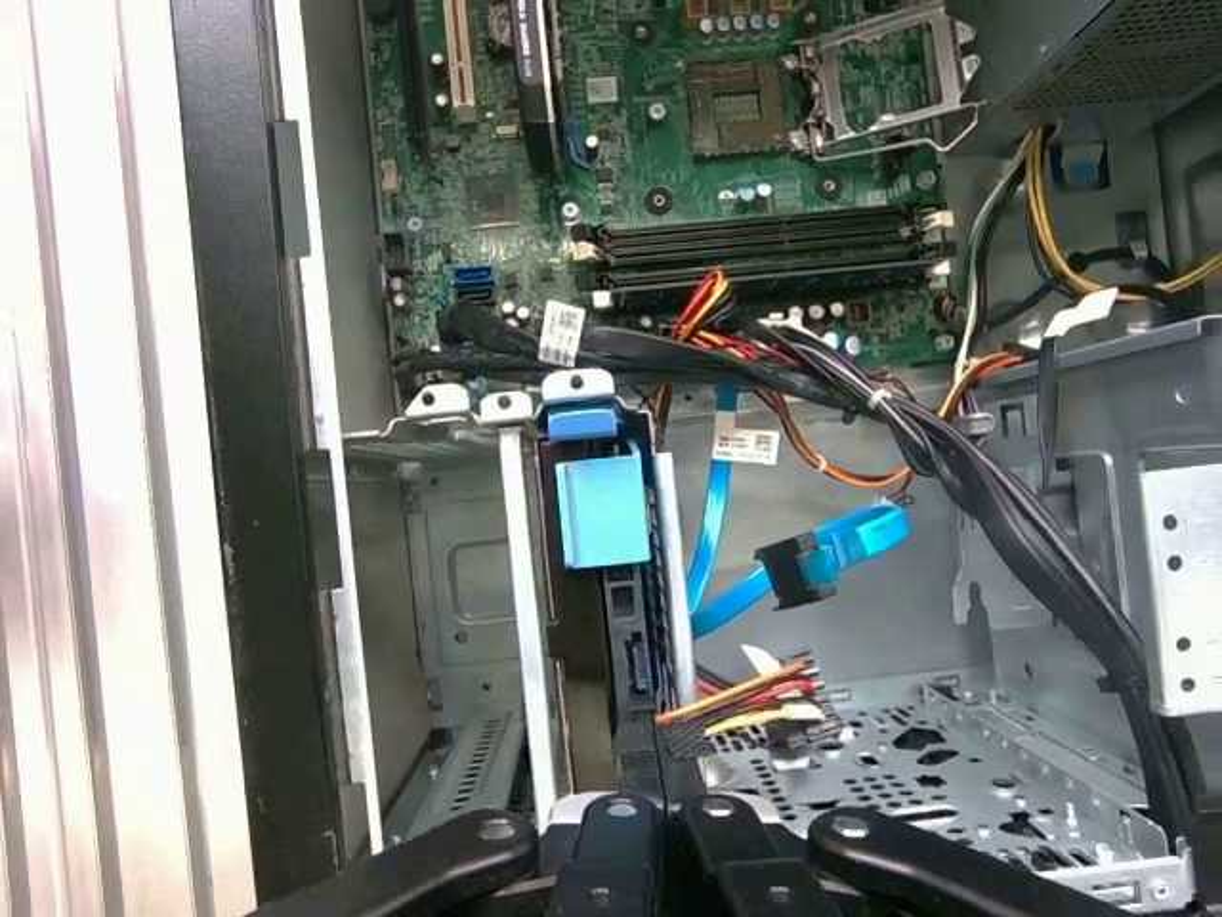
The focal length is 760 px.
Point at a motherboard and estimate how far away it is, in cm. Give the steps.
Position in the image: (587, 153)
Opposite edges: (377, 183), (940, 183)
Span in the image = 940 - 377 = 563 px
Real span ~ 24.4 cm
Depth = focal length * real span / span in the image = 760 * 24.4 / 563 = 32.9 cm
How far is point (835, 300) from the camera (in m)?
0.327
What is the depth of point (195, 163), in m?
0.166
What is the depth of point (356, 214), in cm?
29.3
